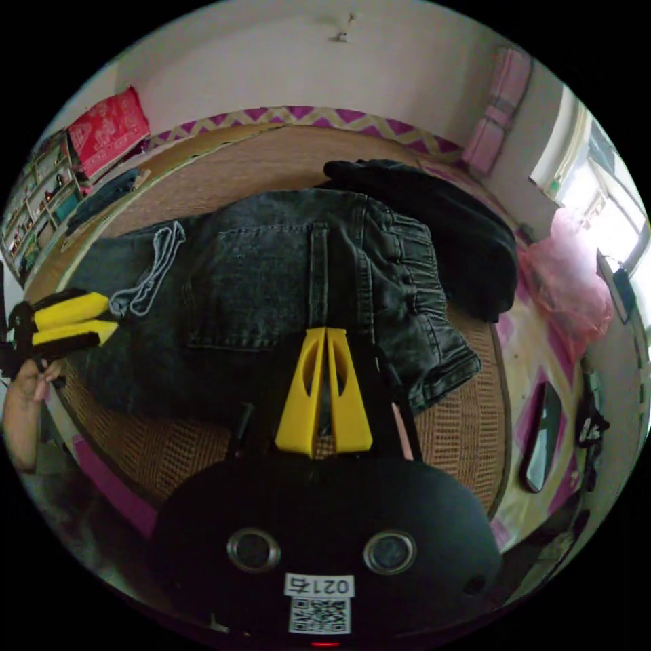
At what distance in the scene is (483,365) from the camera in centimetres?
17.7

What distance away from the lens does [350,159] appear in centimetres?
45.4

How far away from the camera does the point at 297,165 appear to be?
1.244ft

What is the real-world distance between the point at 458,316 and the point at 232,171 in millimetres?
578

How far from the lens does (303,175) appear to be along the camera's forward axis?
13.46 inches

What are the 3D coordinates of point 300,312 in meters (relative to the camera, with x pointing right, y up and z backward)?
(-0.021, 0.014, -0.149)

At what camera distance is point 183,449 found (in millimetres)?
119

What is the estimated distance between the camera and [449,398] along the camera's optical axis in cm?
15.8

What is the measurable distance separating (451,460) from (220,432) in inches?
8.07

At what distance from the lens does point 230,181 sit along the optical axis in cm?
31.7

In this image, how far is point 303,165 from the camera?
1.259ft

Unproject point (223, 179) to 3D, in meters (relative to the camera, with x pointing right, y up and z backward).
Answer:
(-0.243, 0.351, -0.324)

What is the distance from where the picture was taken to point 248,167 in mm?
362

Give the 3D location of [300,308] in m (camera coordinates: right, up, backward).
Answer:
(-0.021, 0.017, -0.149)
